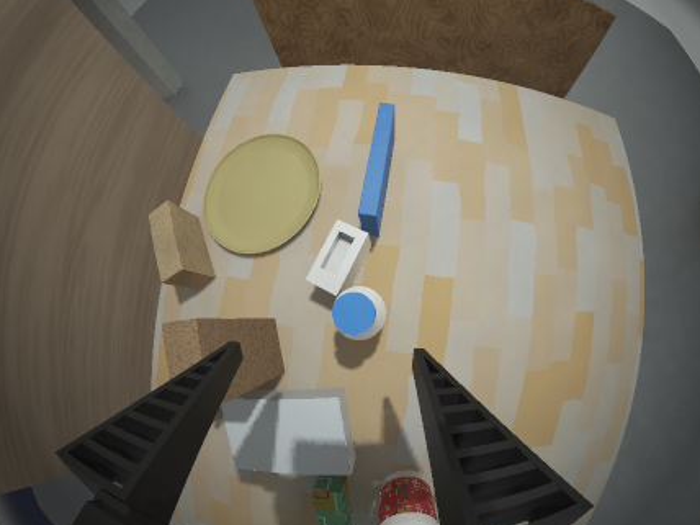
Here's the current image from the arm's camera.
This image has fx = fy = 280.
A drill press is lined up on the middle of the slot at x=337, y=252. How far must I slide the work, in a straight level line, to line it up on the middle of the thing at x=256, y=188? approx. 14.8 cm
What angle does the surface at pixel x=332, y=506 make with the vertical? approx. 90 degrees
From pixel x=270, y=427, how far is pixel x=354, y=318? approx. 17.7 cm
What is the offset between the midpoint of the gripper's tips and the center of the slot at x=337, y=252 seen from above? approx. 8.1 cm
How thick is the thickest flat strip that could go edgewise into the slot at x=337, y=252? approx. 1.7 cm
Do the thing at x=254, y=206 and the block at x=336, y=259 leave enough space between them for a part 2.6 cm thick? yes
